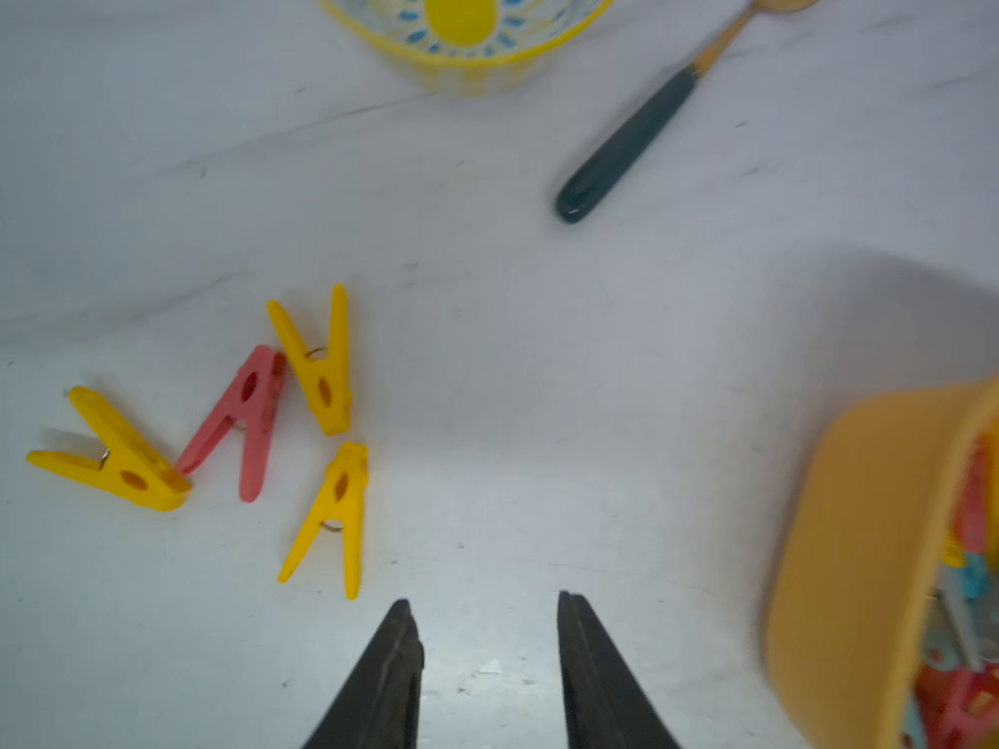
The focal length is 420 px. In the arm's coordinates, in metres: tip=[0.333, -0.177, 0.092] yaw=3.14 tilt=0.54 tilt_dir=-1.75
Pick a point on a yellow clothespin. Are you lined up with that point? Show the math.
Yellow clothespin: pixel (131, 472)
Where the gripper would land: (454, 519)
Error right in the picture: about -0.122 m
Error up in the picture: about 0.022 m
Picture right, in the arm's axes = (cos(yaw), sin(yaw)) = (cos(3.14), sin(3.14)) = (-1.000, 0.002)
Picture up, in the arm's axes = (-sin(yaw), cos(yaw)) = (-0.002, -1.000)
Move = error right * picture right + error up * picture up = -0.122 * (-1.000, 0.002) + 0.022 * (-0.002, -1.000) = (0.122, -0.022) m
Goal = tip + move = (0.333, -0.177) + (0.122, -0.022) = (0.455, -0.199) m
Length of the move = sqrt(0.122^2 + (-0.022)^2) = 0.124 m
Lined up (within 0.02 m)? 0.124 >= 0.02, so no
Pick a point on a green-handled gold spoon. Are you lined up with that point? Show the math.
Green-handled gold spoon: pixel (614, 157)
Where the gripper would land: (454, 519)
Error right in the picture: about 0.067 m
Error up in the picture: about 0.141 m
Picture right, in the arm's axes = (cos(yaw), sin(yaw)) = (cos(3.14), sin(3.14)) = (-1.000, 0.002)
Picture up, in the arm's axes = (-sin(yaw), cos(yaw)) = (-0.002, -1.000)
Move = error right * picture right + error up * picture up = 0.067 * (-1.000, 0.002) + 0.141 * (-0.002, -1.000) = (-0.067, -0.141) m
Goal = tip + move = (0.333, -0.177) + (-0.067, -0.141) = (0.266, -0.318) m
Length of the move = sqrt((-0.067)^2 + (-0.141)^2) = 0.156 m
Lined up (within 0.02 m)? 0.156 >= 0.02, so no
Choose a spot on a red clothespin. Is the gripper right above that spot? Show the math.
Red clothespin: pixel (248, 404)
Where the gripper would land: (454, 519)
Error right in the picture: about -0.078 m
Error up in the picture: about 0.045 m
Picture right, in the arm's axes = (cos(yaw), sin(yaw)) = (cos(3.14), sin(3.14)) = (-1.000, 0.002)
Picture up, in the arm's axes = (-sin(yaw), cos(yaw)) = (-0.002, -1.000)
Move = error right * picture right + error up * picture up = -0.078 * (-1.000, 0.002) + 0.045 * (-0.002, -1.000) = (0.078, -0.045) m
Goal = tip + move = (0.333, -0.177) + (0.078, -0.045) = (0.411, -0.222) m
Length of the move = sqrt(0.078^2 + (-0.045)^2) = 0.090 m
Lined up (within 0.02 m)? 0.090 >= 0.02, so no
